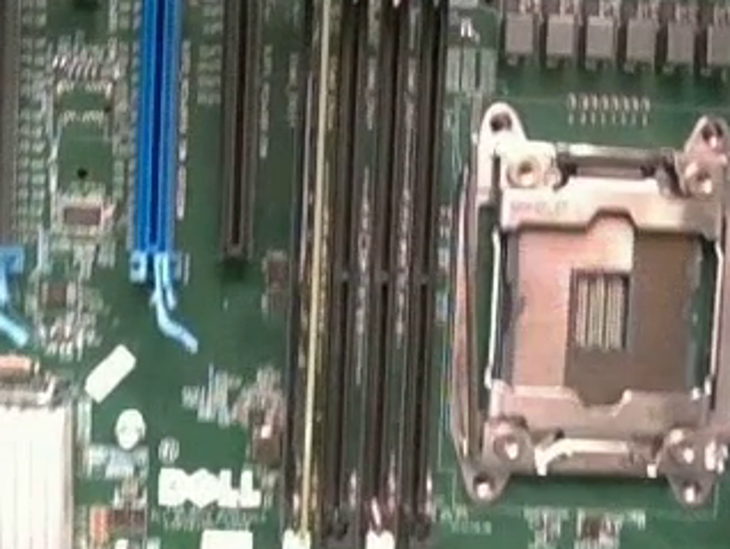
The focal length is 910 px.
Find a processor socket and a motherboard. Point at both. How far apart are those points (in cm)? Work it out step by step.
Processor socket: at (598, 322), depth ≈ 23.4 cm
Motherboard: at (327, 200), depth ≈ 23.1 cm
Difference in the image plane ≈ 7.7 cm
Depth difference = 23.4 - 23.1 = 0.3 cm
Straight-line distance = √(difference in the image plane² + depth difference²) = √(7.7² + 0.3²) = 7.7 cm
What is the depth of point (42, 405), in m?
0.233
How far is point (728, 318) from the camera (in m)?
0.237
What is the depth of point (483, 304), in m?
0.234
